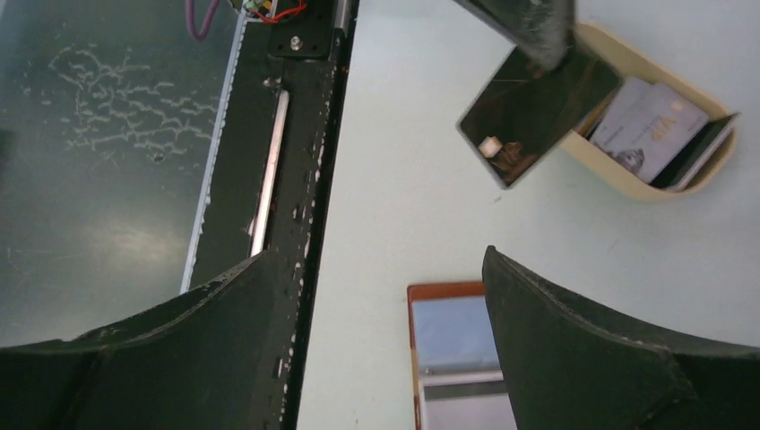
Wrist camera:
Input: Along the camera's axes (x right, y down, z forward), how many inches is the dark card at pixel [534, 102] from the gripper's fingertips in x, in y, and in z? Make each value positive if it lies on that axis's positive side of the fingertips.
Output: (3.2, -3.0, 2.2)
